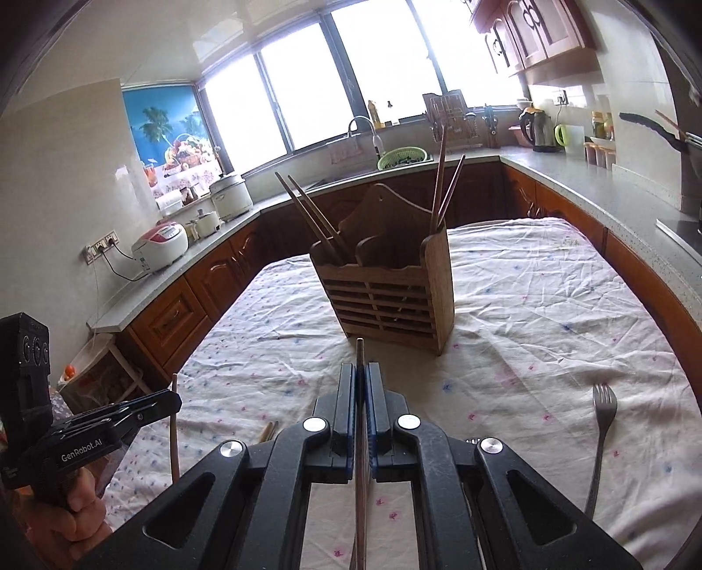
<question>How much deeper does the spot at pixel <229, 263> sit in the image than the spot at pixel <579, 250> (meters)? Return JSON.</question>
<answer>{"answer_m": 0.97}</answer>
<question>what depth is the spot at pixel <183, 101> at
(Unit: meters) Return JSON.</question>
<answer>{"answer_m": 1.55}</answer>
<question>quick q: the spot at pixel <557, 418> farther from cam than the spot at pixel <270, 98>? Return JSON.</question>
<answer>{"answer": false}</answer>
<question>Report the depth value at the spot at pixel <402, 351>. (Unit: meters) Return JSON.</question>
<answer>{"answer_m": 0.33}</answer>
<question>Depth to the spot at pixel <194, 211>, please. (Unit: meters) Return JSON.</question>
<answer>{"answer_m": 1.67}</answer>
